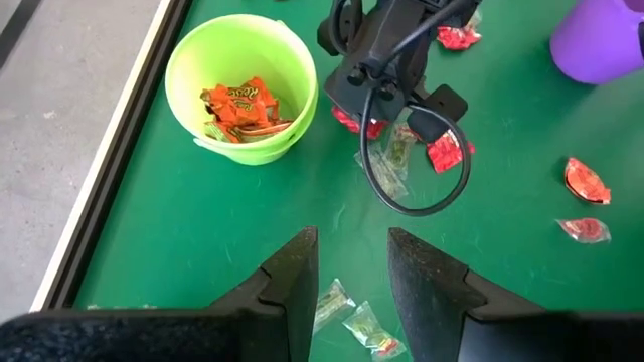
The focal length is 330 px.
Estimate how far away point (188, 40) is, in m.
0.326
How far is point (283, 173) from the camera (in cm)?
42.1
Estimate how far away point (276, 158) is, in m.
0.418
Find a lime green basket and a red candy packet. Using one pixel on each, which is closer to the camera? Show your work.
Lime green basket: pixel (239, 46), depth ≈ 36.9 cm
Red candy packet: pixel (587, 230), depth ≈ 43.0 cm
Comparison: 36.9 < 43.0
Closer to the camera: lime green basket
